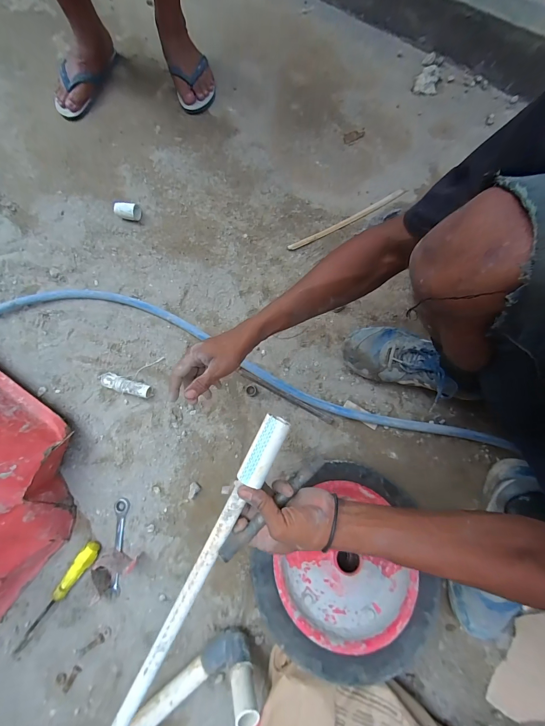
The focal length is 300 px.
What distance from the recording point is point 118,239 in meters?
0.699

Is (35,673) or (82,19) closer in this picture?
(35,673)

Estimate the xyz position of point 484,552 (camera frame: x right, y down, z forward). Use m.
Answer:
(0.209, 0.188, 0.296)

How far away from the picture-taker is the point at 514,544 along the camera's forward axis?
11.64 inches

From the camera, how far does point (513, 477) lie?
0.497 meters

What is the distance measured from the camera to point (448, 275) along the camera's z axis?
22.1 cm

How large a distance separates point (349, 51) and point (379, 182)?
41.3cm

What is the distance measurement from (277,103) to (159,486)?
37.57 inches

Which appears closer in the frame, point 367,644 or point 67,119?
point 367,644

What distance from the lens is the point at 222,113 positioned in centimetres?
76.3

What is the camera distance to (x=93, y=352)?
645 mm

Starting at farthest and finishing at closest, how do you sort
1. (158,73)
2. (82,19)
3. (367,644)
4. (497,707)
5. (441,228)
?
(158,73), (82,19), (497,707), (367,644), (441,228)

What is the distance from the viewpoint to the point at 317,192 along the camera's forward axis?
69.6cm

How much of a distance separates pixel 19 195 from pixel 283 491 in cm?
94.0

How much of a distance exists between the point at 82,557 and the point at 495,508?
0.716 meters

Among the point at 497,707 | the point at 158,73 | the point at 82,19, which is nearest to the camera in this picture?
the point at 497,707

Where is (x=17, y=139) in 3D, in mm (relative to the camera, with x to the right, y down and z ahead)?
(-669, -587, 787)

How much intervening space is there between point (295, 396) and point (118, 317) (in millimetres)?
424

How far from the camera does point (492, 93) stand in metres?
0.718

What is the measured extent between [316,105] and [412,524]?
3.093ft

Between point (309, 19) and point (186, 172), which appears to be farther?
point (309, 19)

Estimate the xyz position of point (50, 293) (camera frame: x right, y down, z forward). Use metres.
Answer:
(-0.484, -0.150, 0.652)

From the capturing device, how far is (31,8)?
2.839 feet
